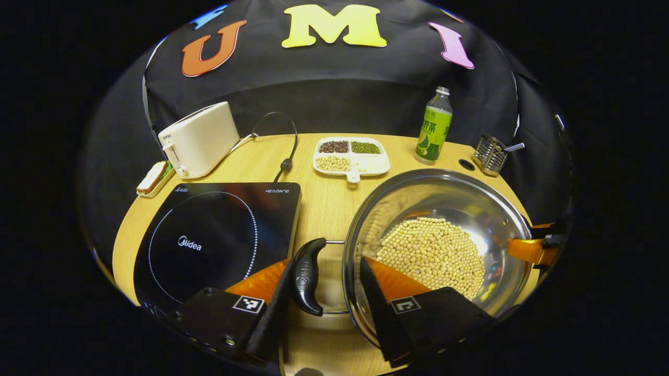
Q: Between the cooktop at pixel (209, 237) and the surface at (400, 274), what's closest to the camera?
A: The surface at (400, 274)
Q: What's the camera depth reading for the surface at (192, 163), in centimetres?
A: Approximately 27.3 cm
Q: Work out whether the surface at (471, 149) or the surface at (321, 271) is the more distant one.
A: The surface at (471, 149)
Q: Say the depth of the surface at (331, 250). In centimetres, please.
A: Approximately 19.7 cm
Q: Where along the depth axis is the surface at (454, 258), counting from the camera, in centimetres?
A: Approximately 15.7 cm
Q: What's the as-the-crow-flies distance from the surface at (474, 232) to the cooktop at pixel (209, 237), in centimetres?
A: Approximately 35.7 cm
